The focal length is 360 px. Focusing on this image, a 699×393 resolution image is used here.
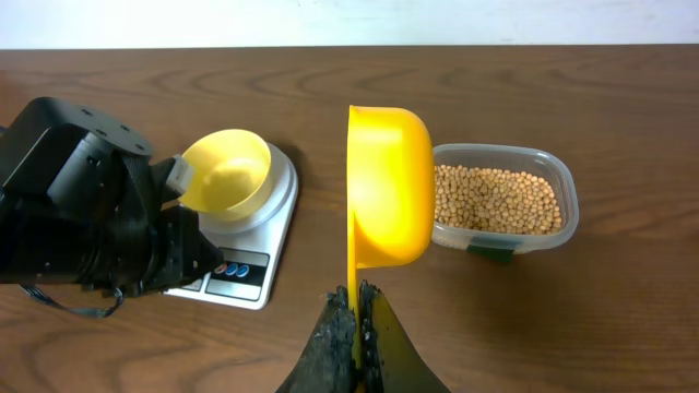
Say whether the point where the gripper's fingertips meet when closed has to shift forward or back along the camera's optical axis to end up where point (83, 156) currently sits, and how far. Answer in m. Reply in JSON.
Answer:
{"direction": "forward", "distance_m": 0.122}

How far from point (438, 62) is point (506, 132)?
17.9 centimetres

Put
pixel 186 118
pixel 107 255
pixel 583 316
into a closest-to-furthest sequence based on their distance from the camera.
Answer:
pixel 107 255
pixel 583 316
pixel 186 118

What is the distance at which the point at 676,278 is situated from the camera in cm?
36.8

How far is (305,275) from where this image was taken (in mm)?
418

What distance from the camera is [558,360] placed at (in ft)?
1.116

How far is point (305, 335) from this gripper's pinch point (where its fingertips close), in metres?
0.312

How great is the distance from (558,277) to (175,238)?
390 millimetres

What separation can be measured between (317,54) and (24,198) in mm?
527

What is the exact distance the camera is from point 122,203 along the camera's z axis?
25.5 cm

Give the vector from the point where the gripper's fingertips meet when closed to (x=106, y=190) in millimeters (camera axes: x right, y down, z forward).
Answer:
(-158, -38, 137)

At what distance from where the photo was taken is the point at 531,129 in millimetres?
496

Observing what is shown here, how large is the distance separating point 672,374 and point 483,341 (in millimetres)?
165

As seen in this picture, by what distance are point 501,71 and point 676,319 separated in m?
0.395

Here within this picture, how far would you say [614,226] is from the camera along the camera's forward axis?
406 mm

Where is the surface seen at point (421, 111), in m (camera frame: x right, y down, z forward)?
(0.114, -0.126, 0.538)

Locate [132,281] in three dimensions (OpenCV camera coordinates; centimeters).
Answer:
(-17.5, 7.1, 28.8)

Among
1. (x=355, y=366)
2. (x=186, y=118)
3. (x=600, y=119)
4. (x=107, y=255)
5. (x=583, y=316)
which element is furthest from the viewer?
(x=186, y=118)

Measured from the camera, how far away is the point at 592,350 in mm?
341

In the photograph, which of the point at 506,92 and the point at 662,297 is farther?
the point at 506,92

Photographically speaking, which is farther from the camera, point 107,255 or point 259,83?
point 259,83

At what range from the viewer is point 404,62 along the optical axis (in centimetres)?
60.4

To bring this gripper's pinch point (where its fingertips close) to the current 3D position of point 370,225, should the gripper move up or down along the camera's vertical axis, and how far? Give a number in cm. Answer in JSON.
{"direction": "up", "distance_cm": 2.6}

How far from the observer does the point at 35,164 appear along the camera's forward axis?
0.661 feet

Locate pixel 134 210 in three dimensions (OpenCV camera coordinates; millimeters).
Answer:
(-163, 12, 272)

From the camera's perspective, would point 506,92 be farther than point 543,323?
Yes

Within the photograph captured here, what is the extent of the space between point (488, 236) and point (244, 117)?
42.0 cm
